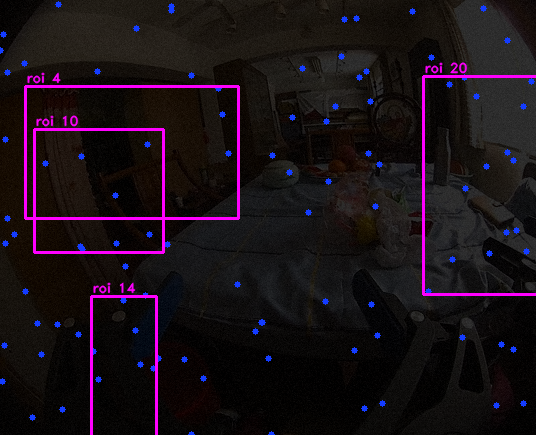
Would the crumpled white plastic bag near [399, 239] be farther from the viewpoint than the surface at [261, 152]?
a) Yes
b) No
b) No
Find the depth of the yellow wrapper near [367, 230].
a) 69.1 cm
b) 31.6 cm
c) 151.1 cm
b) 31.6 cm
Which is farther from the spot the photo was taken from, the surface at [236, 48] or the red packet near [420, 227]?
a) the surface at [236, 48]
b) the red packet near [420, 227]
a) the surface at [236, 48]
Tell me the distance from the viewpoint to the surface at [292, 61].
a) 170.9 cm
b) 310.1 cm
b) 310.1 cm
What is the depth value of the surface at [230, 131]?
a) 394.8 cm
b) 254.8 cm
b) 254.8 cm
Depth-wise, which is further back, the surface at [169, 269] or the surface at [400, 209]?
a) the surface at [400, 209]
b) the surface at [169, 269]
b) the surface at [169, 269]
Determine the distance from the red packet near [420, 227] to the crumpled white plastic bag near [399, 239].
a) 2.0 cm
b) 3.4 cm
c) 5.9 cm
c) 5.9 cm
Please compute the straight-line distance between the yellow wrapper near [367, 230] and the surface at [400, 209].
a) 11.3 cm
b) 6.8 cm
b) 6.8 cm
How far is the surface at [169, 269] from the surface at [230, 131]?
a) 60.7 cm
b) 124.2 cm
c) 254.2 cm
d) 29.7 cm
c) 254.2 cm
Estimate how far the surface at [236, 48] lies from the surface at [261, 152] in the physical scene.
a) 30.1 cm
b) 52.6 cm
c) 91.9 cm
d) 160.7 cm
d) 160.7 cm
